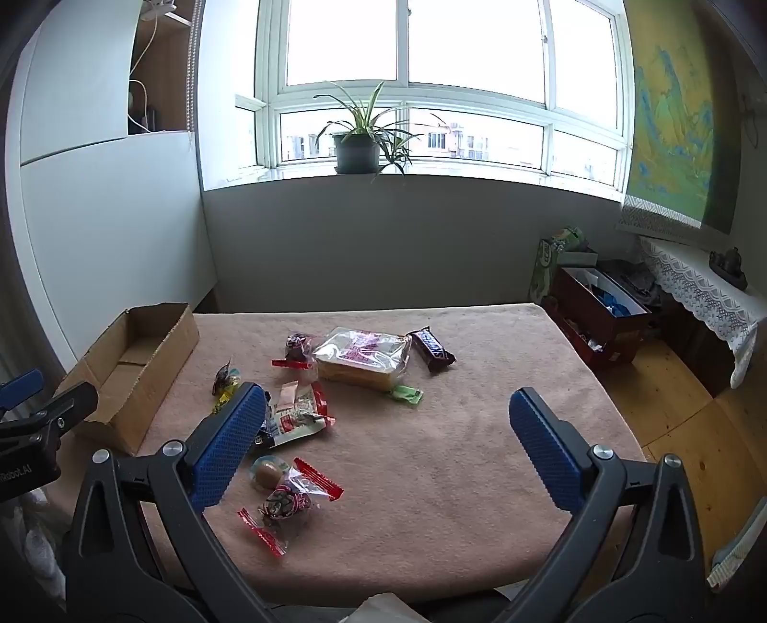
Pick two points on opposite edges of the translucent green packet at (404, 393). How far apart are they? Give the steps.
Real span: about 3.5 cm
Edge pixels: (392, 390), (421, 398)
Span in pixels = sqrt((421 - 392)^2 + (398 - 390)^2) = 30 px
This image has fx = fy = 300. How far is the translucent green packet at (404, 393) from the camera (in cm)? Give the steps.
Distance = focal length * real span / span in pixels = 300 * 3.5 / 30 = 35.0 cm
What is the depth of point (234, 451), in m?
0.078
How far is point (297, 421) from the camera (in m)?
0.282
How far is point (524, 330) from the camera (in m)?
0.439
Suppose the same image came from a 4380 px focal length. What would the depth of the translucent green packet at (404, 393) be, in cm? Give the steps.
Distance = focal length * real span / span in pixels = 4380 * 3.5 / 30 = 511.0 cm
